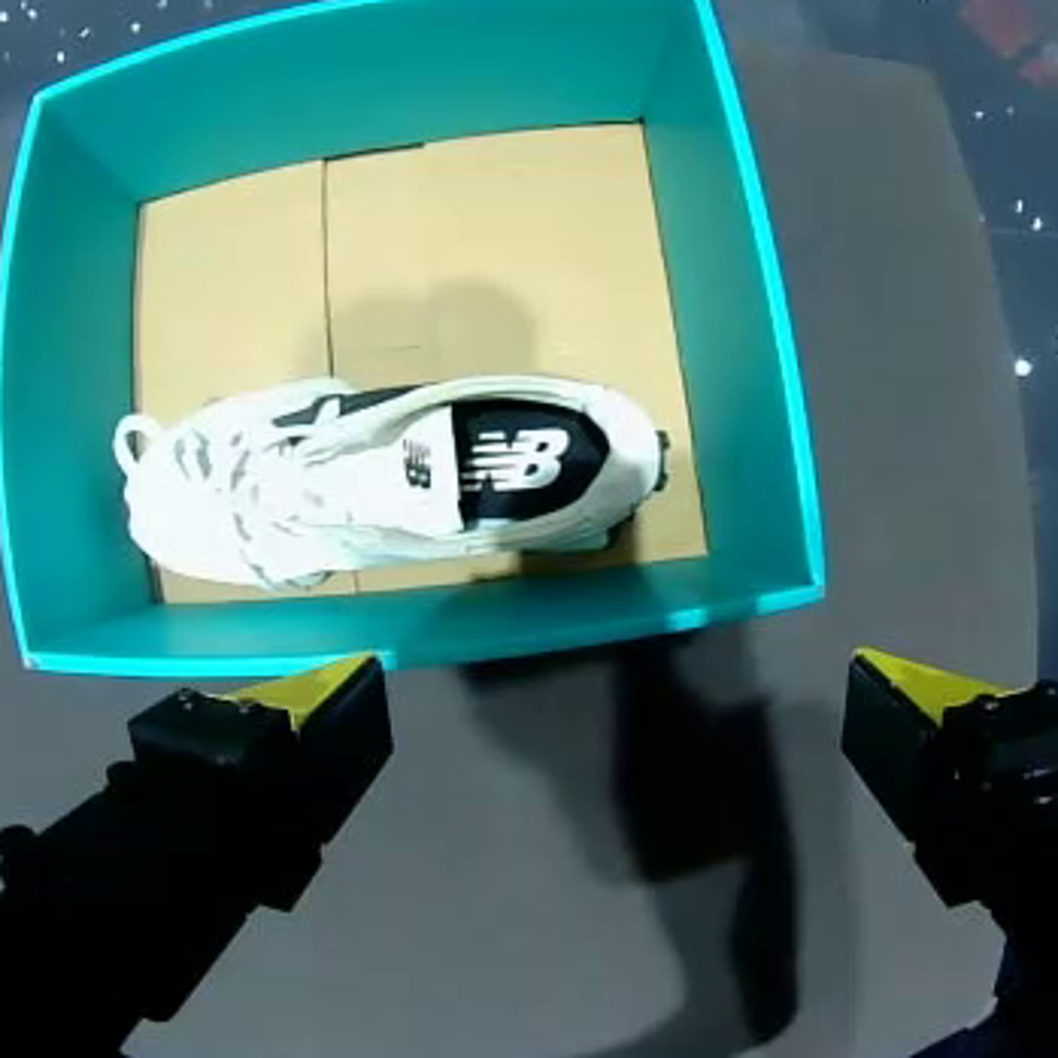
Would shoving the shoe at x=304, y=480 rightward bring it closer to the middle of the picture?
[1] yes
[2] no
[1]
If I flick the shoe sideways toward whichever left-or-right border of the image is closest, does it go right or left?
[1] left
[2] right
[1]
